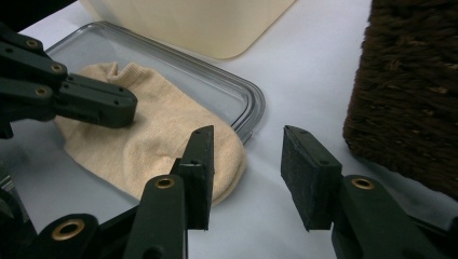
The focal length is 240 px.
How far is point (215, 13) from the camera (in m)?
0.173
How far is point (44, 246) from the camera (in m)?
0.050
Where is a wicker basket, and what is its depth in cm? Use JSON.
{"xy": [401, 126], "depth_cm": 10.2}
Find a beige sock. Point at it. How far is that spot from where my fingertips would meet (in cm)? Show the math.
Where the fingertips would meet: at (246, 143), depth ≈ 11.2 cm
Beige sock: at (129, 153), depth ≈ 13.3 cm
Forward = object depth − fingertip depth = 13.3 − 11.2 = 2.1 cm
Right of the fingertips ≈ -6.5 cm
Down from the fingertips ≈ 0.7 cm
Straight-line distance = √(forward² + right² + down²) = √(2.1² + (-6.5)² + 0.7²) = 6.9 cm
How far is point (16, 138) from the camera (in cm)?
21.2
